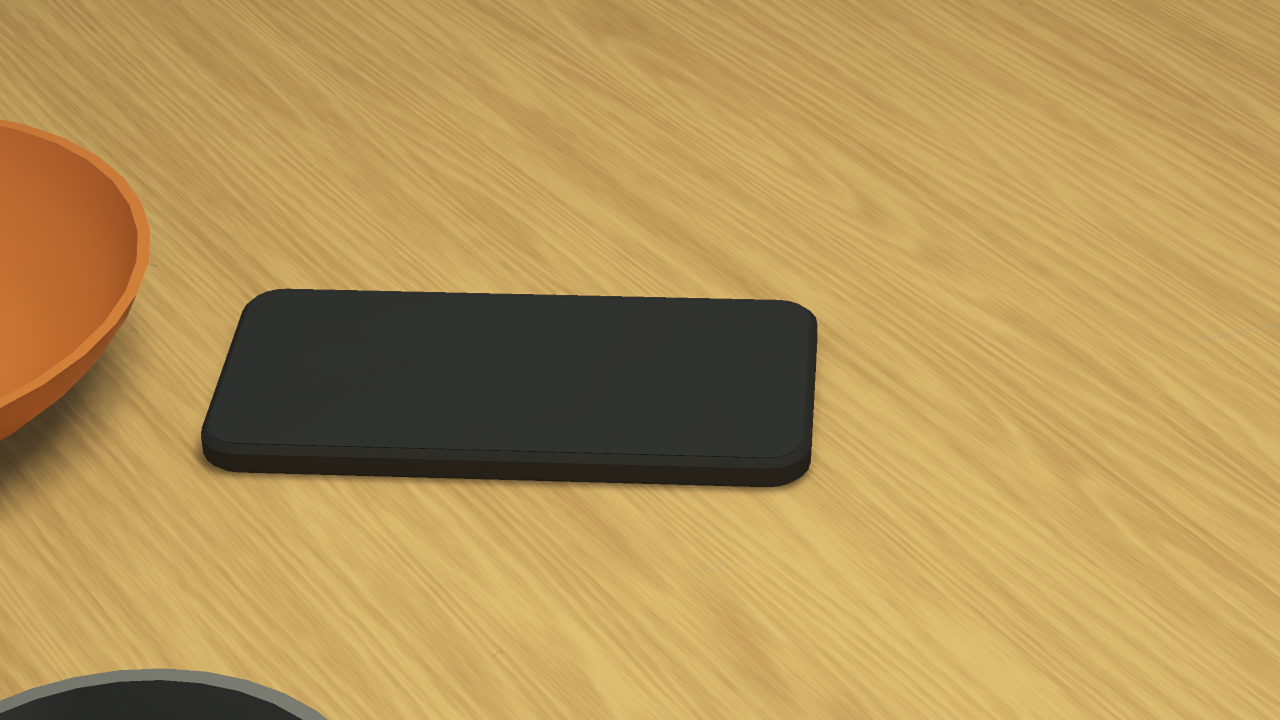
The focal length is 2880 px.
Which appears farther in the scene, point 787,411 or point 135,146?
point 135,146

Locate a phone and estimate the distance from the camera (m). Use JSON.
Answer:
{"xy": [517, 388], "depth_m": 0.688}

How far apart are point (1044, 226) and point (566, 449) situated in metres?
0.162

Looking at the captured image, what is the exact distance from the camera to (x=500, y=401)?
684 mm

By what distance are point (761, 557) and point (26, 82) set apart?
306 mm

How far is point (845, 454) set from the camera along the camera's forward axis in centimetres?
67.7

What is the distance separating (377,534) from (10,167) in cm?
16.2

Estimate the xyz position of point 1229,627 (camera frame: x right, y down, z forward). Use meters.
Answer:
(0.127, 0.058, 0.622)

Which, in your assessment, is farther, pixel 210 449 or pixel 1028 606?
pixel 210 449

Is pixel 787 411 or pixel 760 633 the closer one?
pixel 760 633

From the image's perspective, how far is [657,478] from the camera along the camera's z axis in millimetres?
666

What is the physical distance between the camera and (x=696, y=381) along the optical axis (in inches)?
27.11

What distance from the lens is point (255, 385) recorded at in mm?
692

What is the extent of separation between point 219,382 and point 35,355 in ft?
0.162

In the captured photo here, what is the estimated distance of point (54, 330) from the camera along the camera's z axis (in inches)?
28.06

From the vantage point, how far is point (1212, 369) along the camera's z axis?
2.301 ft

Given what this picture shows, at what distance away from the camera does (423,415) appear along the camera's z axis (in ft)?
2.231

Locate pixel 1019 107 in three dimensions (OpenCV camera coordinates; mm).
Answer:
(106, -71, 808)
